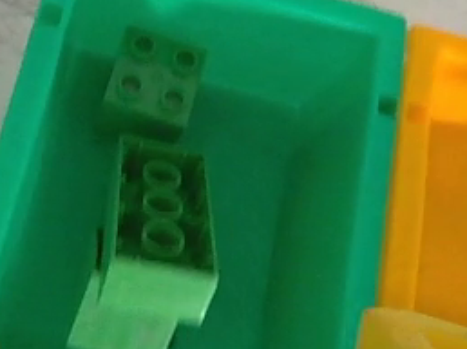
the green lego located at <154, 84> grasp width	31 mm
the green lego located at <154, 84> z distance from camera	256 mm
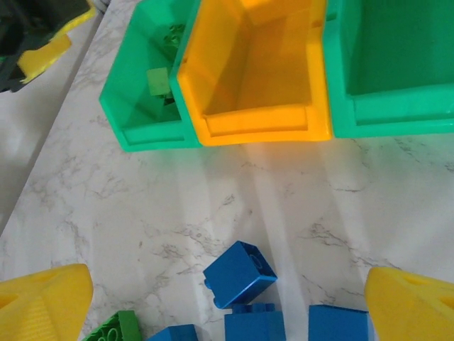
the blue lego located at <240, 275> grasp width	48 mm
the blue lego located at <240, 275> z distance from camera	197 mm
